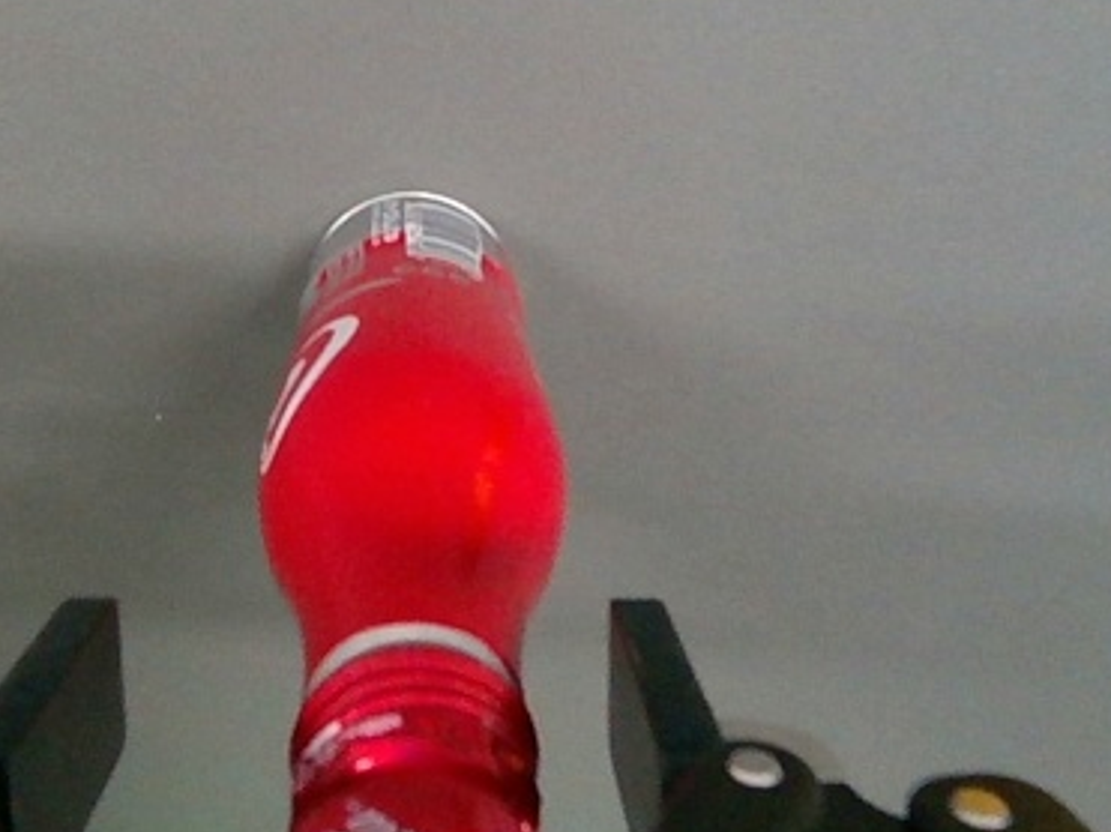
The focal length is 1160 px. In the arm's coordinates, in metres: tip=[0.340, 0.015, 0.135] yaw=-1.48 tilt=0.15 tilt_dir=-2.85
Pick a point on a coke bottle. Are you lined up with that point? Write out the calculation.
Coke bottle: pixel (408, 564)
Going straight down, the gripper lands at: (348, 646)
Gap right in the picture ≈ 0.008 m
Gap up in the picture ≈ 0.014 m
Picture right, in the arm's axes = (cos(yaw), sin(yaw)) = (cos(-1.48), sin(-1.48)) = (0.091, -0.996)
Picture up, in the arm's axes = (-sin(yaw), cos(yaw)) = (0.996, 0.091)
Move = gap right * picture right + gap up * picture up = 0.008 * (0.091, -0.996) + 0.014 * (0.996, 0.091) = (0.015, -0.007) m
Goal = tip + move = (0.340, 0.015) + (0.015, -0.007) = (0.355, 0.008) m
Distance to move = sqrt(0.015^2 + (-0.007)^2) = 0.017 m
Lined up (within 0.02 m)? 0.017 < 0.02, so yes
